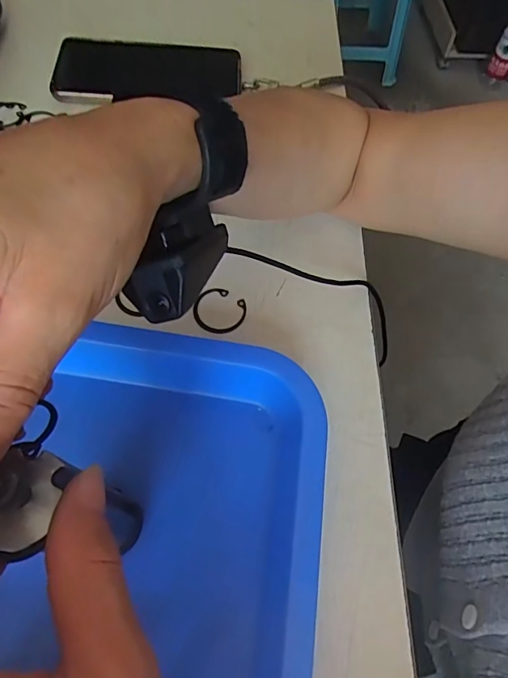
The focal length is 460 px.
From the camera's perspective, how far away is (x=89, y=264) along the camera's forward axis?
0.13 metres

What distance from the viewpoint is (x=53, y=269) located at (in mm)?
126

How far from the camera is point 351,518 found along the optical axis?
267 mm

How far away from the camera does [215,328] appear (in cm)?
31.8

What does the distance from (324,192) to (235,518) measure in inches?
8.25

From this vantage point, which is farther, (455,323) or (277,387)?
(455,323)

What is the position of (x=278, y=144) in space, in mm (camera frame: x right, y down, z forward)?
(13, -100, 239)

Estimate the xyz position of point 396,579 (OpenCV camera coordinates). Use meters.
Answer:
(0.078, 0.132, 0.255)

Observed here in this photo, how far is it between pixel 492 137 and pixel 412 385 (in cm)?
107.7

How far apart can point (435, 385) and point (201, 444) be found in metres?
1.09

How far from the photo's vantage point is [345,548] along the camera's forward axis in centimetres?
25.9

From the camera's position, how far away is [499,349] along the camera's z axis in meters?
1.14

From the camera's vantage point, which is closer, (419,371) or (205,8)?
(205,8)

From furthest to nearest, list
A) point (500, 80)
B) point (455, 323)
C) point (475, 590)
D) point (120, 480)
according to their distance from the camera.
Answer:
point (500, 80)
point (455, 323)
point (120, 480)
point (475, 590)

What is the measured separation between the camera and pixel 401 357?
1241 millimetres

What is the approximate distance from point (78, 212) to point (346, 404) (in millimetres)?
219

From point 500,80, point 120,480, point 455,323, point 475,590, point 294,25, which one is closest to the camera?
point 475,590

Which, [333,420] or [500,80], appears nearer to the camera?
[333,420]

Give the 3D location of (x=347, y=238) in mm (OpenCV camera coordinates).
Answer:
(70, -76, 349)

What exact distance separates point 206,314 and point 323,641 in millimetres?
202

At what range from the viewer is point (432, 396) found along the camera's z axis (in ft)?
4.09

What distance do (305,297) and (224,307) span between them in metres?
0.06

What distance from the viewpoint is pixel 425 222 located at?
294 millimetres
